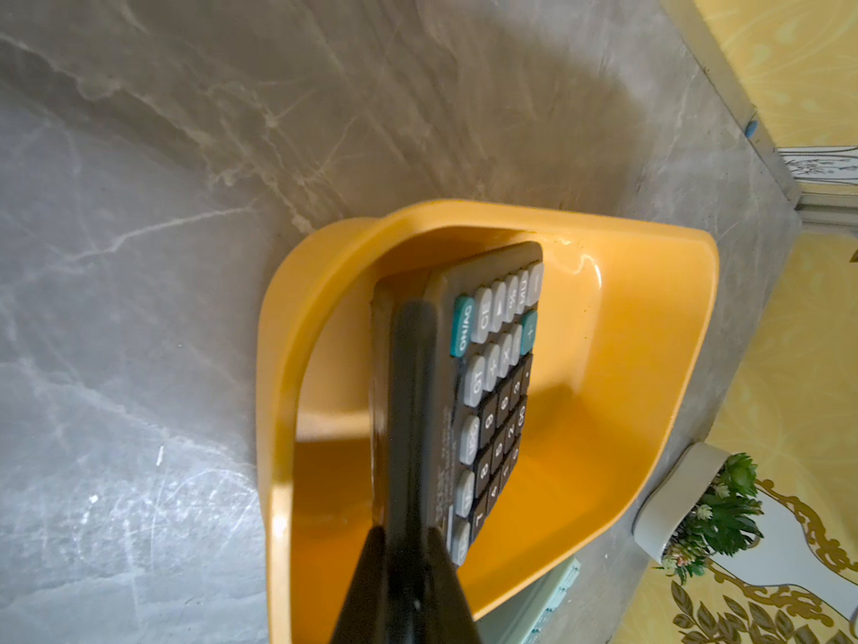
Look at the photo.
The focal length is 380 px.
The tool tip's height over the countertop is 8 cm.
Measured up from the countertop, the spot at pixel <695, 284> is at 6 cm.
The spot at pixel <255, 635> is 0 cm above the countertop.
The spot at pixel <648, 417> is 6 cm above the countertop.
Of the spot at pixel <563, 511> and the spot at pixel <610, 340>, the spot at pixel <563, 511> is higher.
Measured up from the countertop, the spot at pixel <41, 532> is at 0 cm.
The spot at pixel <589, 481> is 5 cm above the countertop.
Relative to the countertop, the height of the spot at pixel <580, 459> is 4 cm.
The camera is 14 cm above the countertop.
